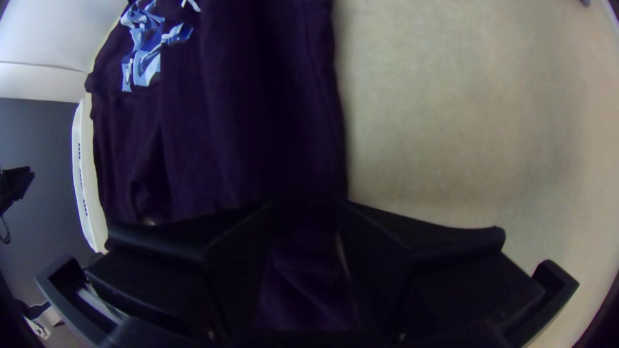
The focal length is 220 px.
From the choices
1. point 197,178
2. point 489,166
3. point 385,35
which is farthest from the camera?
point 197,178

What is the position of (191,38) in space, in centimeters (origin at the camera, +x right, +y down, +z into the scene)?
(-10.8, -10.0, 16.4)

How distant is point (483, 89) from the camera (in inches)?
3.81

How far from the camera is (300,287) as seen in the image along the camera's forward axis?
0.123 meters

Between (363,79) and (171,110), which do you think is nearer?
(363,79)

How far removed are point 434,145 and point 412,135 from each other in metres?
0.014

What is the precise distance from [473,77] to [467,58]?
1.2cm

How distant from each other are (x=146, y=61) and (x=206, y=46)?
17.6 cm

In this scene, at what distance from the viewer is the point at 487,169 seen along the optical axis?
97 millimetres

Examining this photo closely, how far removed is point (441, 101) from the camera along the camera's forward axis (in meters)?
0.108

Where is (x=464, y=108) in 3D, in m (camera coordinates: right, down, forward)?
(0.088, -0.022, 0.102)

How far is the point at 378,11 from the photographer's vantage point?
4.67 inches

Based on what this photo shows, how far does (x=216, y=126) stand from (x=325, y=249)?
3.72 inches

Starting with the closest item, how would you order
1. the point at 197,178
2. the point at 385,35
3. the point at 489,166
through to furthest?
1. the point at 489,166
2. the point at 385,35
3. the point at 197,178

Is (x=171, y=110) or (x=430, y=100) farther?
(x=171, y=110)

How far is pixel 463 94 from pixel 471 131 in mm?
22

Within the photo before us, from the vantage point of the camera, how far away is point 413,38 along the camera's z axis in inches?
4.40

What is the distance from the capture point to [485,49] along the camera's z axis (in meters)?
0.094

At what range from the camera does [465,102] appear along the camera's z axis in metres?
0.102

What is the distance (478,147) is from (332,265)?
0.361 ft

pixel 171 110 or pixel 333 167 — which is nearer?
pixel 333 167

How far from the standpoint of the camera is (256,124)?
12.0 centimetres

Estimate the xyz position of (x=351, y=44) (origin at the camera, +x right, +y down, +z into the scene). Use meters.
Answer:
(0.026, -0.064, 0.126)
